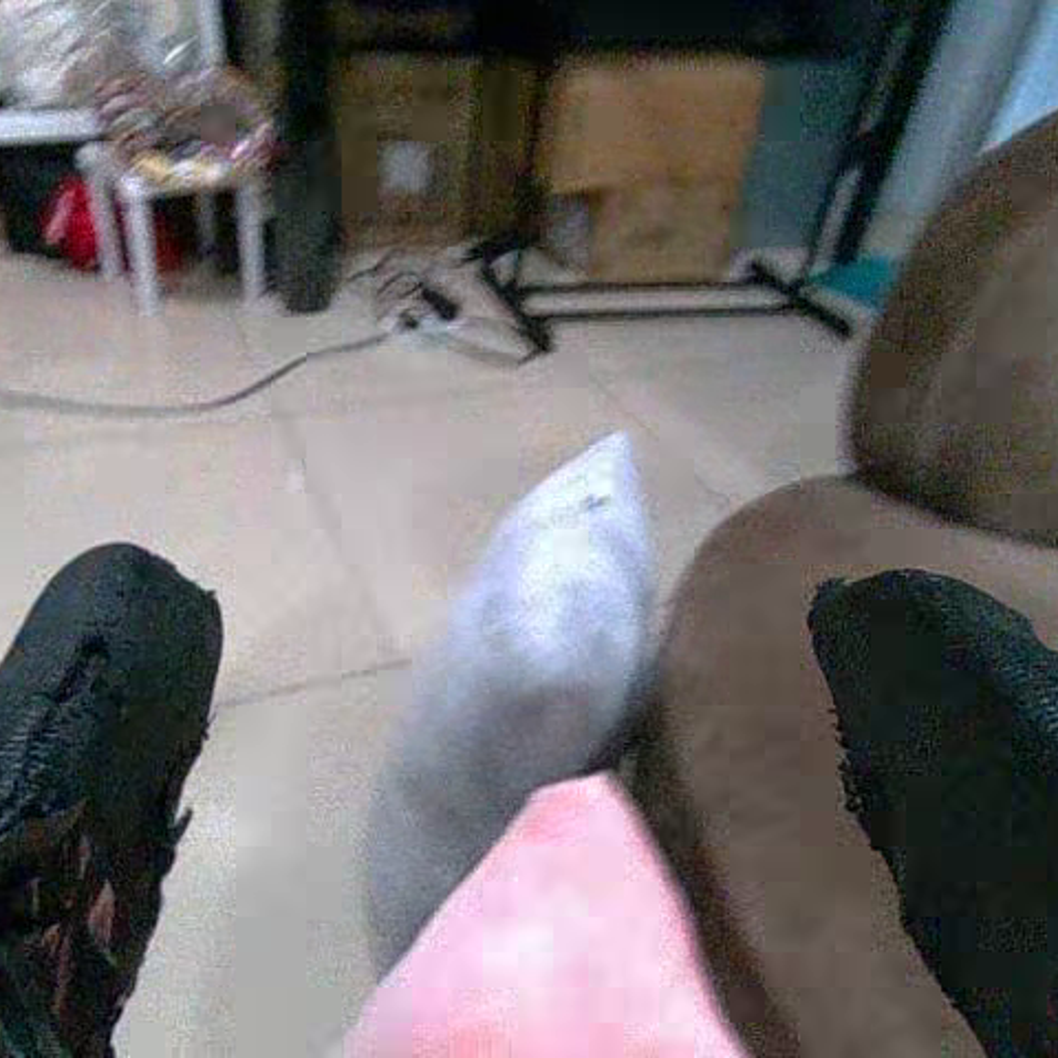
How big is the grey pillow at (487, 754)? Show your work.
True size: about 40.1 cm
Edge pixels: (370, 952), (642, 493)
Size in pixels = sqrt((642 - 370)^2 + (952 - 493)^2) = 534 px
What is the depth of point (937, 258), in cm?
56.7
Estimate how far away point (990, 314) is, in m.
0.55
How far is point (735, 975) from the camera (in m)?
0.38
